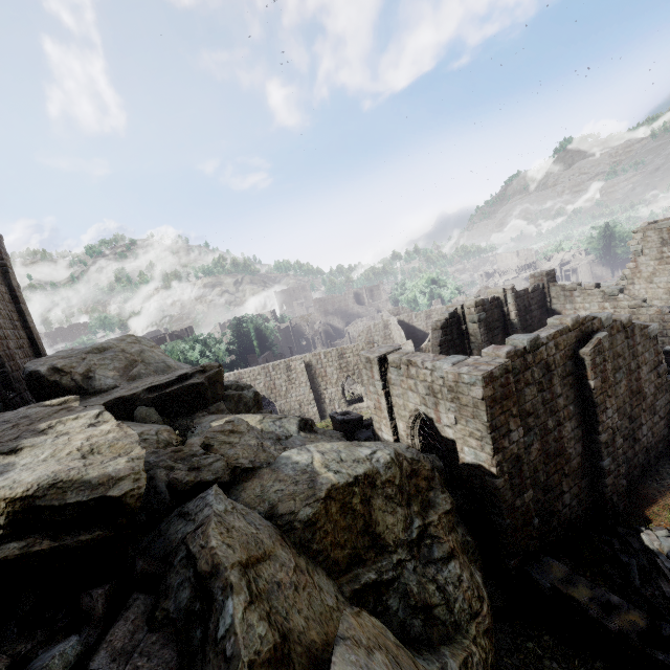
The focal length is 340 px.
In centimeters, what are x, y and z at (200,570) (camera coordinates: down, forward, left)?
(266, 379, 152)

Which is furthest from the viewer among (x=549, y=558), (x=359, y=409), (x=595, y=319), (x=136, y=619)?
(x=359, y=409)

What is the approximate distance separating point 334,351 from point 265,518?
25.2 metres

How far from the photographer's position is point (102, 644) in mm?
3373

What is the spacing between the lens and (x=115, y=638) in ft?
11.3

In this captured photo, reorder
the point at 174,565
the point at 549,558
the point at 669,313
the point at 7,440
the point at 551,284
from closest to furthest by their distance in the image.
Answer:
the point at 174,565
the point at 7,440
the point at 549,558
the point at 669,313
the point at 551,284

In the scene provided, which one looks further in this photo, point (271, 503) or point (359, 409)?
point (359, 409)

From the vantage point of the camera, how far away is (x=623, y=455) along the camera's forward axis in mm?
12156

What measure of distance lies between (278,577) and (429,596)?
10.7 ft

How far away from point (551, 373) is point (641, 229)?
21.9 meters

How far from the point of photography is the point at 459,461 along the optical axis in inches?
425

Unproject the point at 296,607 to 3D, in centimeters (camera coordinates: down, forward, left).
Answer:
(331, 407, 46)

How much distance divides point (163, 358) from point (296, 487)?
13284 millimetres

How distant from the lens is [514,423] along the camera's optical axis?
941cm

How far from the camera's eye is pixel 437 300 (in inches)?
2283

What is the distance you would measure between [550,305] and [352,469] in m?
25.5

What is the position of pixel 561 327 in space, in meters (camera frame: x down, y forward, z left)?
(-0.26, 10.99, -7.44)

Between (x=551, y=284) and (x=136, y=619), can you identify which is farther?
(x=551, y=284)

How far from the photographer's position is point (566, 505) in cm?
1134

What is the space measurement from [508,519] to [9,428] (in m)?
11.9

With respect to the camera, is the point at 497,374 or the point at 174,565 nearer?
the point at 174,565

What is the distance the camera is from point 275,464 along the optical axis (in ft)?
24.0

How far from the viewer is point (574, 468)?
1145 centimetres
